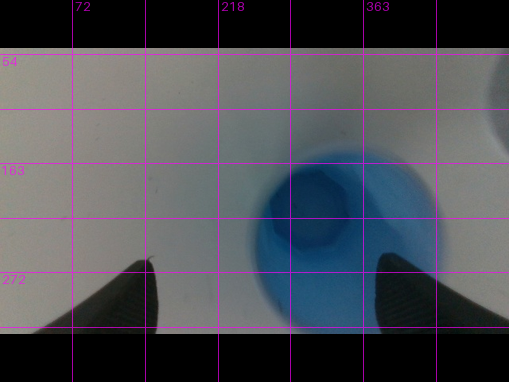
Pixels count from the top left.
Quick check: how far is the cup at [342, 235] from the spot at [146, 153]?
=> 12.1 centimeters
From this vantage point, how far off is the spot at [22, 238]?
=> 20.2 centimeters
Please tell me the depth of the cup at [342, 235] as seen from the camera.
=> 20.9 centimeters
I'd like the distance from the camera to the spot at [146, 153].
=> 20.0 centimeters
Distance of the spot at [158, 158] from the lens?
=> 20.0 centimeters
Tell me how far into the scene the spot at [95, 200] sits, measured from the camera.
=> 20.1 centimeters
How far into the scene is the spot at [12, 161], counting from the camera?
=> 19.9 centimeters
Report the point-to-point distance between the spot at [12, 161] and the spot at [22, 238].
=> 4.3 centimeters
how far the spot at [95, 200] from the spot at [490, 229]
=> 22.5 centimeters
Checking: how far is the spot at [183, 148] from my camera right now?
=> 20.0 centimeters
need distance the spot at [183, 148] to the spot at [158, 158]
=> 1.5 centimeters
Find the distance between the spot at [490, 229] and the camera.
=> 20.7 centimeters
